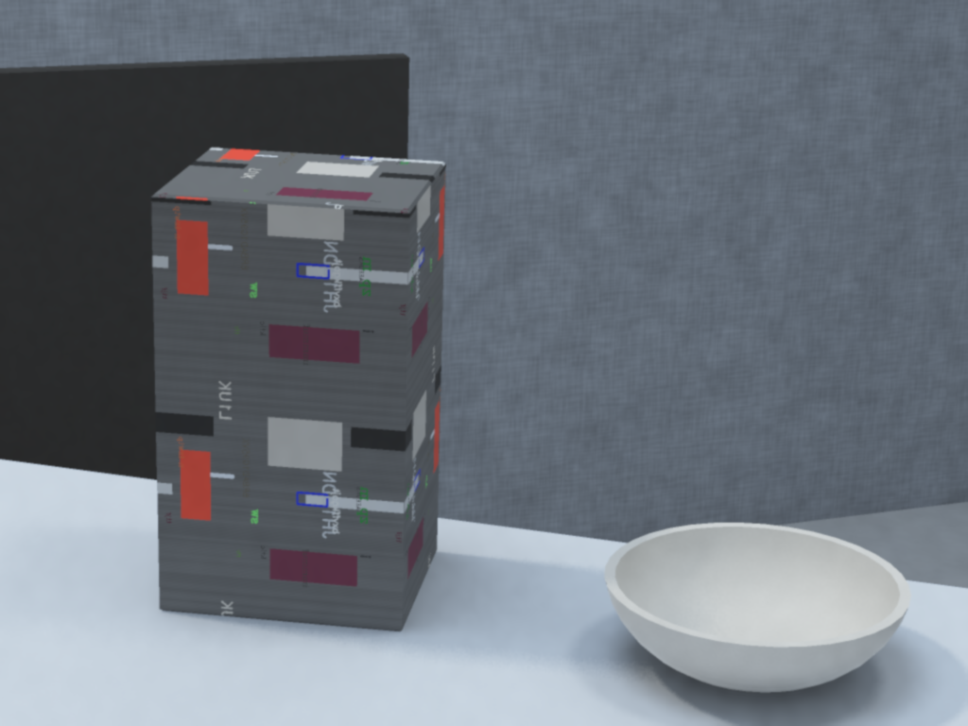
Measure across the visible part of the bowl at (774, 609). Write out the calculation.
Actual span: about 7.8 cm
Endpoints: (608, 589), (899, 625)
Span in the image = sqrt((899 - 608)^2 + (625 - 589)^2) = 293 px
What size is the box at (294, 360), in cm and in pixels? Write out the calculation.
Actual span: about 13.6 cm
Endpoints: (288, 621), (299, 153)
Span in the image = sqrt((299 - 288)^2 + (621 - 153)^2) = 468 px
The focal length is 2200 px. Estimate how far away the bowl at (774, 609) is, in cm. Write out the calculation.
Distance = focal length * actual span / span in the image = 2200 * 7.8 / 293 = 58.6 cm
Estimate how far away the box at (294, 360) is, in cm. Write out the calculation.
Distance = focal length * actual span / span in the image = 2200 * 13.6 / 468 = 63.9 cm
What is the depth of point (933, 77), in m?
3.478
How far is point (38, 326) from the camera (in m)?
1.002
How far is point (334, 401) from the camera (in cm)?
60.8
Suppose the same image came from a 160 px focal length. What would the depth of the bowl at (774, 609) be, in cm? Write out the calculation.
Distance = focal length * actual span / span in the image = 160 * 7.8 / 293 = 4.3 cm
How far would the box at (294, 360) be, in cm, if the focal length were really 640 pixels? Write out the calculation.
Distance = focal length * actual span / span in the image = 640 * 13.6 / 468 = 18.6 cm
